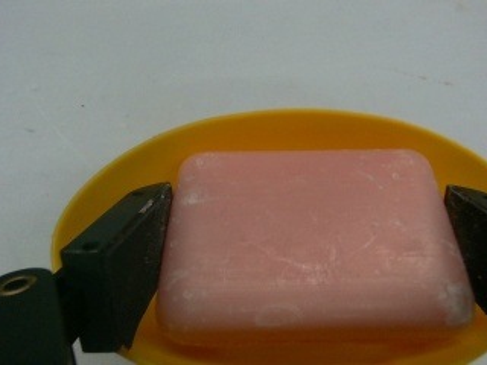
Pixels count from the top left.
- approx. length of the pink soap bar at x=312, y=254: 6.6 cm
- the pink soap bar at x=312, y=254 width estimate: 4.4 cm
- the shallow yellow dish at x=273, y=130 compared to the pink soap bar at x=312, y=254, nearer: the pink soap bar
